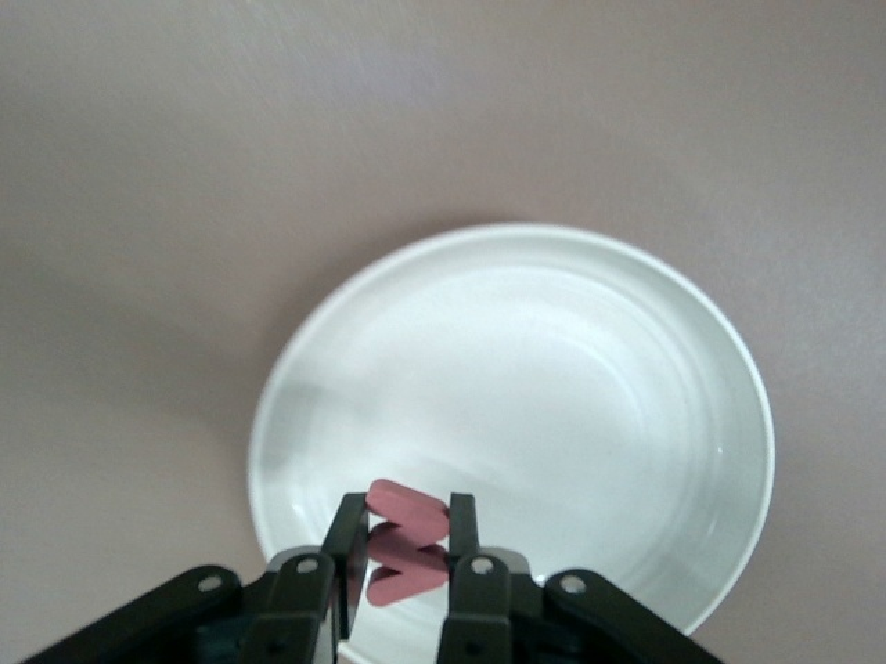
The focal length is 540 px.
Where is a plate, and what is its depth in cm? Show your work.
Pixel: (540, 370)
Endpoints: (274, 367), (773, 456)
Apparent span = sqrt((773 - 274)^2 + (456 - 367)^2) = 507 px
Real span: about 18.9 cm
Depth = focal length * real span / apparent span = 540 * 18.9 / 507 = 20.1 cm
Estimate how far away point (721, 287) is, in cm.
21.3
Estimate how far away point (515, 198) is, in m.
0.20
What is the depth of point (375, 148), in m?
0.20
